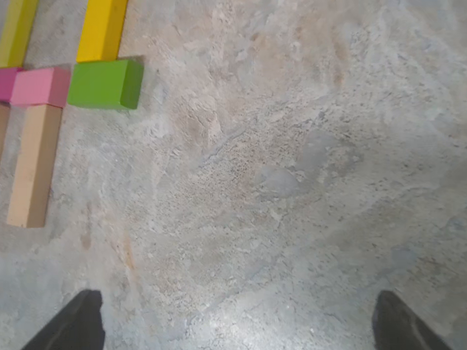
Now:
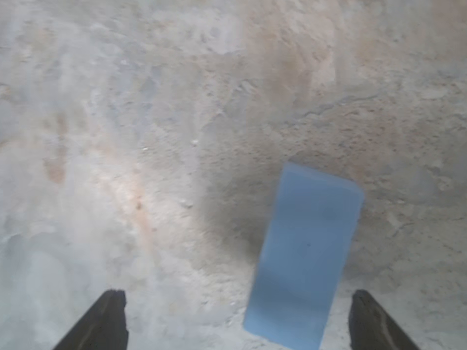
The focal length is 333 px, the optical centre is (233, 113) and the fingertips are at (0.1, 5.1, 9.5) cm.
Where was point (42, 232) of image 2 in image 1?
[79, 288]
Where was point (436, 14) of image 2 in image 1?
[265, 69]
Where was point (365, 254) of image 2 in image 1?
[263, 248]
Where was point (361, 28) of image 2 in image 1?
[228, 94]
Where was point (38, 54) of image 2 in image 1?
[78, 171]
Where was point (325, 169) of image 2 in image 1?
[226, 190]
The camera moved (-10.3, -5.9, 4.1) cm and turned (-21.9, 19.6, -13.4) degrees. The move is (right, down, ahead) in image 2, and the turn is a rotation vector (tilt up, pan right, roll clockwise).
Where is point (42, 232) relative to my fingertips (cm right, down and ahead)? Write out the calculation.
Match in image 1: (79, 288)
Lens distortion: small
Without the rotation = (79, 288) rotated by (21.9, -19.6, 13.4) degrees = (-93, 113)
Disparity in x = -93 − 42 = -135 px
Pixels from centre = -93 − 233 = -326 px
Depth = (focal length × move right − pixels from centre × move ahead) / disparity = (333 × (-10.3) − (-326) × 4.1) / (-135) = (-3429.9 − (-1336.6)) / (-135) = -2093.3 / (-135) = 15.5 cm
Right of the camera ≈ -8.9 cm
Down from the camera ≈ 5.1 cm
From the fingertips = (right, down, depth) − fingertips = (-8.9, 5.1, 15.5) − (0.1, 5.1, 9.5) = (-9.0, 0.0, 6.0) cm
Between the fingers? no
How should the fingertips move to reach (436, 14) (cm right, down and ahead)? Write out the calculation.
Match in image 1: (265, 69)
Lens distortion: small
Without the rotation = (265, 69) rotated by (21.9, -19.6, 13.4) degrees = (173, -82)
Disparity in x = 173 − 436 = -263 px
Pixels from centre = 173 − 233 = -60 px
Depth = (focal length × move right − pixels from centre × move ahead) / disparity = (333 × (-10.3) − (-60) × 4.1) / (-263) = (-3429.9 − (-246)) / (-263) = -3183.9 / (-263) = 12.1 cm
Right of the camera ≈ 7.4 cm
Down from the camera ≈ -3.4 cm
From the fingertips = (right, down, depth) − fingertips = (7.4, -3.4, 12.1) − (0.1, 5.1, 9.5) = (7.3, -8.5, 2.6) cm
Between the fingers? no
